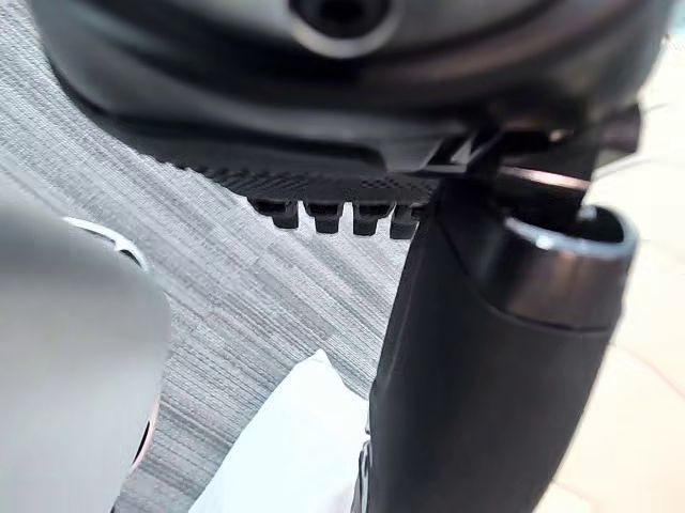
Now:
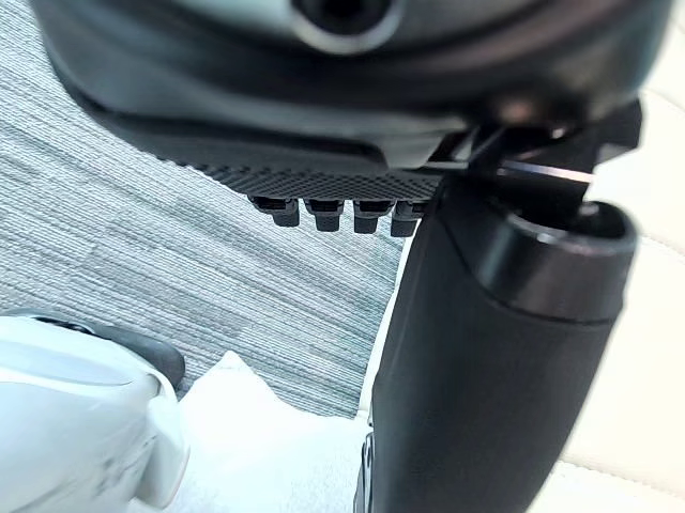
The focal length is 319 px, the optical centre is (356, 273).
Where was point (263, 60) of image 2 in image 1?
on the gripper
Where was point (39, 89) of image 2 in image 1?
hidden
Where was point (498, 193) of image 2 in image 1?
on the gripper
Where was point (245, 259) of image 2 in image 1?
[344, 284]
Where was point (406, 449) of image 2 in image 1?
on the gripper
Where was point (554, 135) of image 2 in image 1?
on the gripper
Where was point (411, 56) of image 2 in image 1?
on the gripper
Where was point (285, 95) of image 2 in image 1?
on the gripper
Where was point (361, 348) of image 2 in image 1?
hidden
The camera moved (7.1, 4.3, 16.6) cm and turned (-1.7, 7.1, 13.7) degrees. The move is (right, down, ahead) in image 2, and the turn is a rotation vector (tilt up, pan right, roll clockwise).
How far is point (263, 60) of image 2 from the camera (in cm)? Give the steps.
Same point in image 1: it moves with the camera, so can't triangulate
Depth by eye ≈ 4.0 cm
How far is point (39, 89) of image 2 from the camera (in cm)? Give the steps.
Same point in image 1: hidden, so can't triangulate
Depth by eye ≈ 43.6 cm
